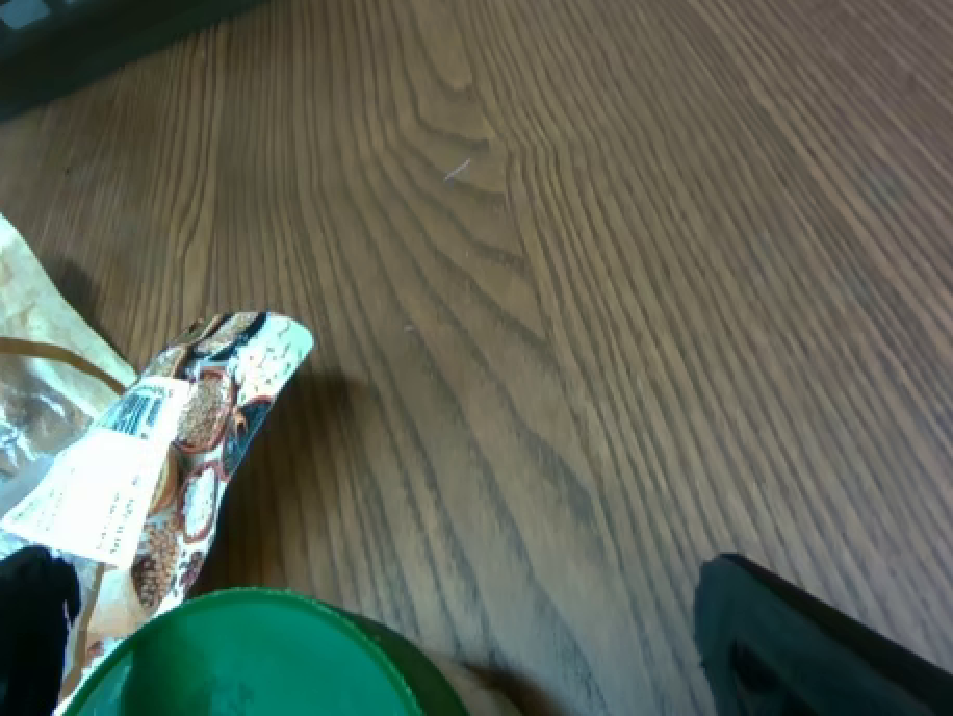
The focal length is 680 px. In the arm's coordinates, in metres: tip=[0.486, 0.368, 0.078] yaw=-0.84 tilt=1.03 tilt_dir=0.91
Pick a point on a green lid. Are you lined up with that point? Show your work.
Green lid: at (252, 652)
Going straight down, the gripper lands at: (498, 665)
Error right in the picture ~ -0.022 m
Error up in the picture ~ -0.008 m
Picture right, in the arm's axes = (cos(yaw), sin(yaw)) = (cos(-0.84), sin(-0.84)) = (0.667, -0.745)
Picture up, in the arm's axes = (-sin(yaw), cos(yaw)) = (0.745, 0.667)
Move = error right * picture right + error up * picture up = -0.022 * (0.667, -0.745) + (-0.008) * (0.745, 0.667) = (-0.021, 0.011) m
New position = tip + move = (0.486, 0.368) + (-0.021, 0.011) = (0.465, 0.379) m
Length of the move = sqrt((-0.021)**2 + 0.011**2) = 0.024 m
Lined up (within 0.02 m)? 0.024 >= 0.02, so no
